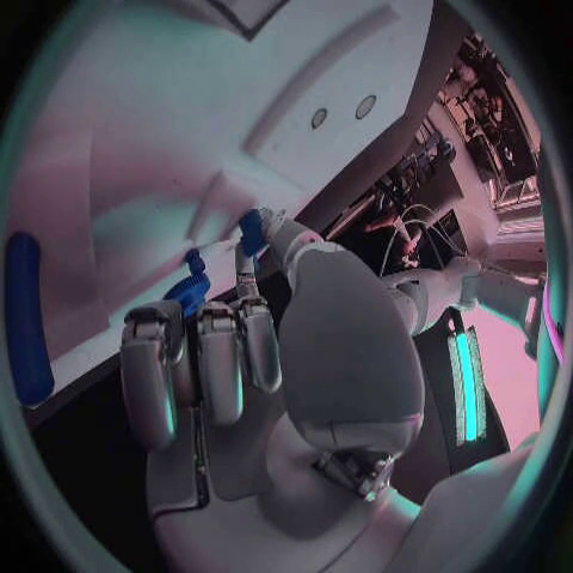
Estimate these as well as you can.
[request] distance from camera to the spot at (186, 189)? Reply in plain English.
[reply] Seen from the camera, the spot at (186, 189) lies at a depth of 0.071m.
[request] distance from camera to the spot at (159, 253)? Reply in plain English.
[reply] Seen from the camera, the spot at (159, 253) lies at a depth of 0.092m.
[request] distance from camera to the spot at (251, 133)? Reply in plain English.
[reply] Seen from the camera, the spot at (251, 133) lies at a depth of 0.069m.
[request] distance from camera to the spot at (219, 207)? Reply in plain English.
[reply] Seen from the camera, the spot at (219, 207) lies at a depth of 0.095m.
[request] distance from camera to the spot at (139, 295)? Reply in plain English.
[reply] Seen from the camera, the spot at (139, 295) lies at a depth of 0.104m.
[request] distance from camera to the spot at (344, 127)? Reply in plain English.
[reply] Seen from the camera, the spot at (344, 127) lies at a depth of 0.100m.
